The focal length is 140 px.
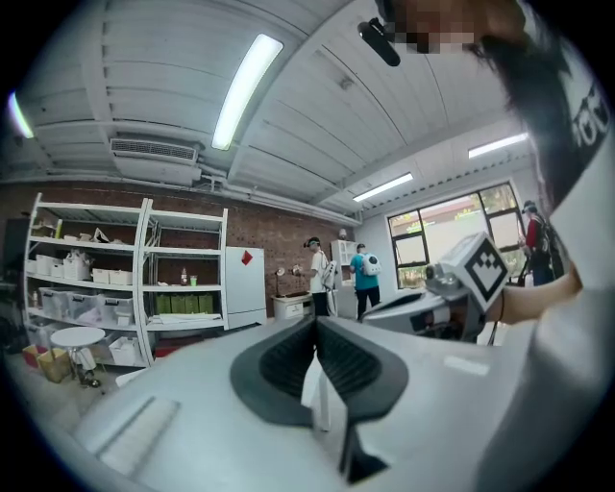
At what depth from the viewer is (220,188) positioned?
84.23 inches

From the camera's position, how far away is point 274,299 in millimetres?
2485

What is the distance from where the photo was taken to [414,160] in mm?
2222

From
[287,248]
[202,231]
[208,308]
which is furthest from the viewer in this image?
[287,248]

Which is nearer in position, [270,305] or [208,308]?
[208,308]

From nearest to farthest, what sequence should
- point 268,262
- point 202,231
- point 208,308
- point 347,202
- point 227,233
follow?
point 208,308 → point 202,231 → point 227,233 → point 268,262 → point 347,202

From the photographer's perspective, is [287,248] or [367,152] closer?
[367,152]

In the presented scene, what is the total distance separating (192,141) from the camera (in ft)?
3.62

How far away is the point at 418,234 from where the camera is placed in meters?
3.71

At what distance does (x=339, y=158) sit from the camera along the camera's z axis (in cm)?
223.1

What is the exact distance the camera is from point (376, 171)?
7.614 feet

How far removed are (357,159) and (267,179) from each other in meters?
1.73

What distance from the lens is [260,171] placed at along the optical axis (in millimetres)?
2377

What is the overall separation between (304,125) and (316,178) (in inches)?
39.98

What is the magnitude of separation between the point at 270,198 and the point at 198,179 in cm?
127.7

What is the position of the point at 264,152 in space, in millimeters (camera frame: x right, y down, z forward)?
(-700, -1418, 1917)

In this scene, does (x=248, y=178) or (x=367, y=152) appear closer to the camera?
(x=367, y=152)

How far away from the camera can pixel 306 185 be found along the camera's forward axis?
3011mm

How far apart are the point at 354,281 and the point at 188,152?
458.3cm

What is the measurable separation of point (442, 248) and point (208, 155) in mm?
5698

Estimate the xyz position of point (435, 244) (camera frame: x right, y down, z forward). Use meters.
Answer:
(3.542, -0.034, 3.375)

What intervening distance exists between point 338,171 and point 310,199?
46.62 inches

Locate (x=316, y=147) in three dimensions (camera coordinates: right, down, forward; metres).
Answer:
(0.086, -1.519, 1.984)
